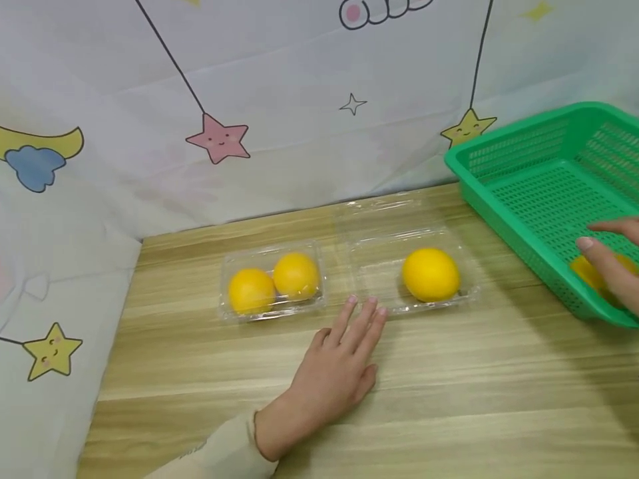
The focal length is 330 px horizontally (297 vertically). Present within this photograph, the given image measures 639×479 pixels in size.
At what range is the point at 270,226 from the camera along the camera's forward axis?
0.641 meters

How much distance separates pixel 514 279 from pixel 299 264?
31.8cm

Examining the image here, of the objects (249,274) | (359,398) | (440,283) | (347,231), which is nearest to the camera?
(359,398)

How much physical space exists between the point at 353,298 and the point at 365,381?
116 mm

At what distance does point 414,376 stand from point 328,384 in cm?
13.4

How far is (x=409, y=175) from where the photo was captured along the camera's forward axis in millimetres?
640

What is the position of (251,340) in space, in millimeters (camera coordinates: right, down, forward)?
(-109, 179, 513)

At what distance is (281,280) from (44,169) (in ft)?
1.400

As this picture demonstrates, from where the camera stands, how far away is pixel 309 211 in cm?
64.2

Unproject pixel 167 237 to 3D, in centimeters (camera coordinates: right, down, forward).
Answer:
(-33.2, -0.6, 68.5)

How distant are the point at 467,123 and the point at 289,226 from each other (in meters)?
0.360

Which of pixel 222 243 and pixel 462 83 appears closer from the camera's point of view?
pixel 462 83

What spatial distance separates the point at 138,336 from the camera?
1.769 ft

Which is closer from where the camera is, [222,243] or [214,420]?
[214,420]

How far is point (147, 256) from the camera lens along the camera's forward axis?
2.139 feet

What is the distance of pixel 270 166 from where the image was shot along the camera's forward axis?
0.570 m

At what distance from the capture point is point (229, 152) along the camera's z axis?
0.533 meters

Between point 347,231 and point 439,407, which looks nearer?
point 439,407

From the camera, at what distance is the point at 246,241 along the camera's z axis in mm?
639

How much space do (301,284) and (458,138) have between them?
38.5 cm

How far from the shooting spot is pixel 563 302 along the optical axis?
466 millimetres

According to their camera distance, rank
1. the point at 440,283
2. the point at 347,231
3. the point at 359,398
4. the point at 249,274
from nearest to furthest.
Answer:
the point at 359,398 → the point at 440,283 → the point at 249,274 → the point at 347,231

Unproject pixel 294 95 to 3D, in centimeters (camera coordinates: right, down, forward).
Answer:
(-3.6, -22.8, 46.3)
